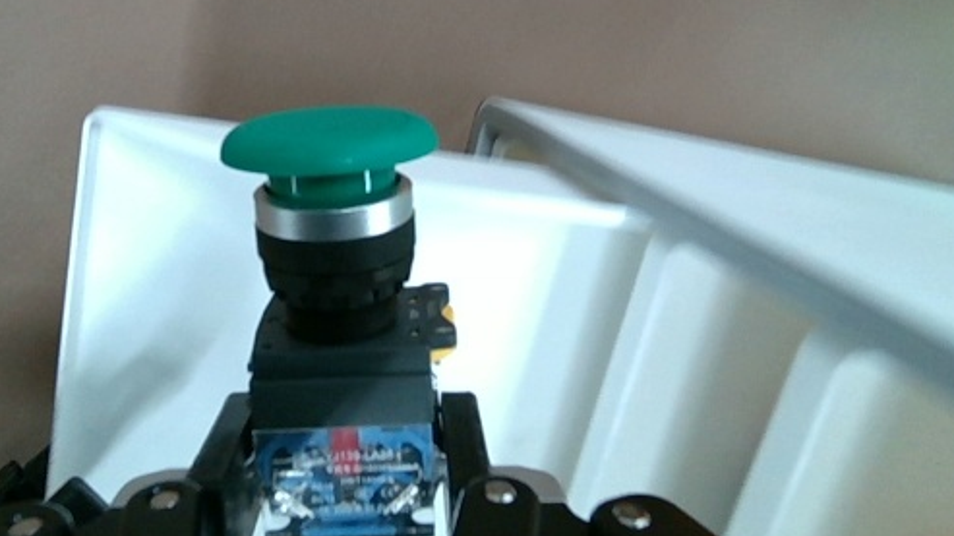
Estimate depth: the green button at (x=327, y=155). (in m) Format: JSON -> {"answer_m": 0.129}
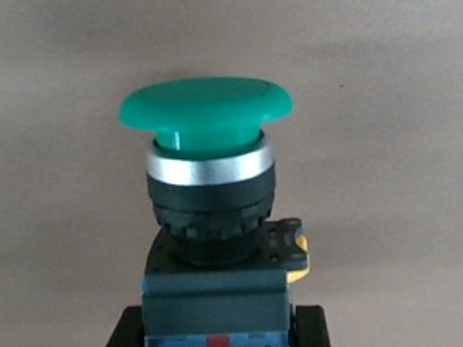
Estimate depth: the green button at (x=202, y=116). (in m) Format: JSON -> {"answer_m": 0.131}
